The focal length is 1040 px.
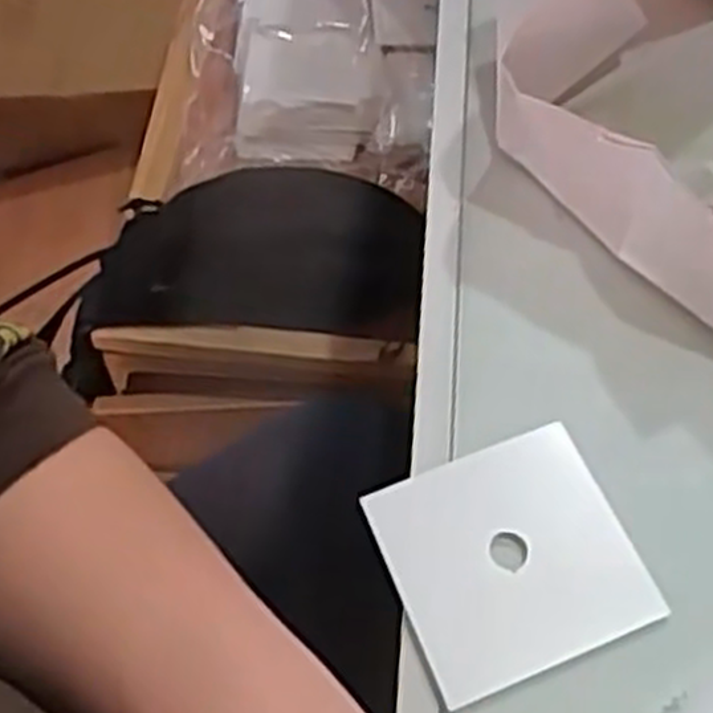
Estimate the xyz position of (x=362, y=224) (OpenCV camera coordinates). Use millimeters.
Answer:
(5, -91, 707)

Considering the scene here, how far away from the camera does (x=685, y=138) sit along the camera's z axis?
0.562m

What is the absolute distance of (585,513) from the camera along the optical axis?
1.474ft

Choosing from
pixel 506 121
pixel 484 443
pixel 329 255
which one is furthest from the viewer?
pixel 329 255

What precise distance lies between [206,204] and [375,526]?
356mm

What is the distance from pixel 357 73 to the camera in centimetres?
85.2

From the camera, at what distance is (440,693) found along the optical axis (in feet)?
1.350

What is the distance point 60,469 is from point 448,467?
6.76 inches

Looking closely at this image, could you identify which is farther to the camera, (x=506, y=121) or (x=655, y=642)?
(x=506, y=121)

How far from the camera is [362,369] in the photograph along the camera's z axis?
0.752 meters

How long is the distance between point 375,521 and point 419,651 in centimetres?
6.0

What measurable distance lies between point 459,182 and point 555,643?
265mm

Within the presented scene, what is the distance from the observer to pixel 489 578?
0.437m

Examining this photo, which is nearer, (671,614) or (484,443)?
(671,614)

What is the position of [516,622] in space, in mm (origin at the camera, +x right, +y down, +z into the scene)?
(65, 106, 424)

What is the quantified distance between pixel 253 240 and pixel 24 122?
679 mm

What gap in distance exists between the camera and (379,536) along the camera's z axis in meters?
0.451

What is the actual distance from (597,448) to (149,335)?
1.272 feet

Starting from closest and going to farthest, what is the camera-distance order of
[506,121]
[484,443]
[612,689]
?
[612,689] < [484,443] < [506,121]

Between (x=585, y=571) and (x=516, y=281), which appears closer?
(x=585, y=571)

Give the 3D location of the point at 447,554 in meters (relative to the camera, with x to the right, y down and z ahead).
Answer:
(0.039, 0.082, 0.443)

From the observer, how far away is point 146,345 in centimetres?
75.8

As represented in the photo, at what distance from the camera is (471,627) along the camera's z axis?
1.393ft
